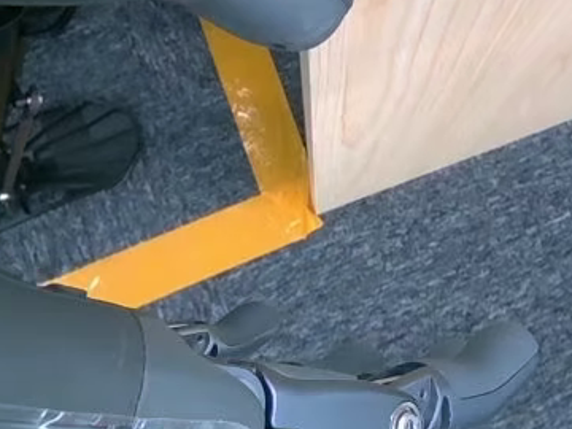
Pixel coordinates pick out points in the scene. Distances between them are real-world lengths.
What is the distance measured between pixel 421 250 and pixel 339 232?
96mm

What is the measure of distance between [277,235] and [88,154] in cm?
22.6

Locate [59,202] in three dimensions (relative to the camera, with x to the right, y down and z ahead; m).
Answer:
(-0.244, -0.014, 0.774)

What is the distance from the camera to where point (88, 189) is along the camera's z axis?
0.774 metres

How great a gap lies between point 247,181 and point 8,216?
25.7 centimetres

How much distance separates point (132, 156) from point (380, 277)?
308 mm

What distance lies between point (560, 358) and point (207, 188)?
440mm

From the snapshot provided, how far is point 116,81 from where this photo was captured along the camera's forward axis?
2.654 ft

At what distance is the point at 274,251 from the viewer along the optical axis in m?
0.777

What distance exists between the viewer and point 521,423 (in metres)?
0.739

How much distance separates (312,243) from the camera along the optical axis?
777 mm

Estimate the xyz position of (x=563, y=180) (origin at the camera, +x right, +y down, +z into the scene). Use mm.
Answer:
(329, -40, 782)

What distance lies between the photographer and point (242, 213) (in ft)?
2.564

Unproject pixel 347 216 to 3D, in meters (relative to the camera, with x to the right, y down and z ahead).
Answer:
(0.072, 0.002, 0.781)

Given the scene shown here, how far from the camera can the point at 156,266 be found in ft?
2.543

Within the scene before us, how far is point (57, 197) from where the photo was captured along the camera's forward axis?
770mm

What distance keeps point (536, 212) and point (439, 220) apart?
116mm

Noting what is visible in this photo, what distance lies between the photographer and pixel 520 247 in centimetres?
77.1
